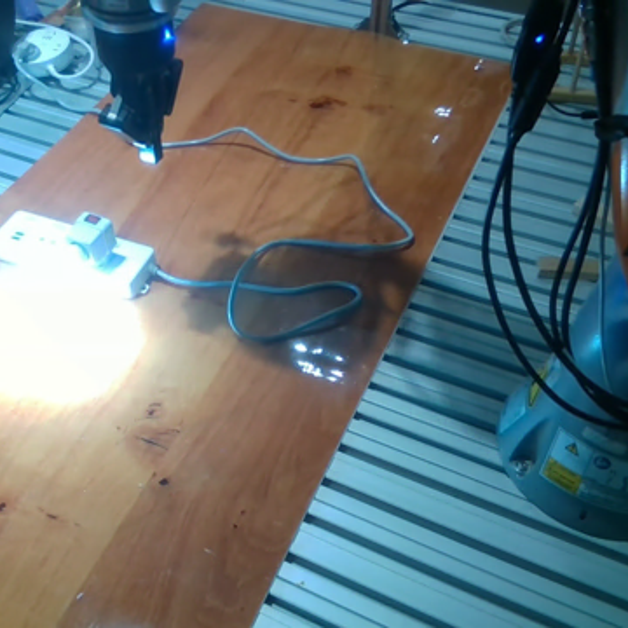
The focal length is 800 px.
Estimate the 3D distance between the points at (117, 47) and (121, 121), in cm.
6.8
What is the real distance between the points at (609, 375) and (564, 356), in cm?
4.7
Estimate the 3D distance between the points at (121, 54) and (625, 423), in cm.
55.0
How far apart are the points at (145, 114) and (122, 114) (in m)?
0.030
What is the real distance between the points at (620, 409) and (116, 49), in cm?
54.4
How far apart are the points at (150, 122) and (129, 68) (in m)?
0.075
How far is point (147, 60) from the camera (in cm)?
74.7
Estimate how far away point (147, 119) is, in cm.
81.1
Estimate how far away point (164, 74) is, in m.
0.801
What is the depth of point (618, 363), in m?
0.664
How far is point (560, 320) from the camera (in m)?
0.727
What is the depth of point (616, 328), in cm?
67.2
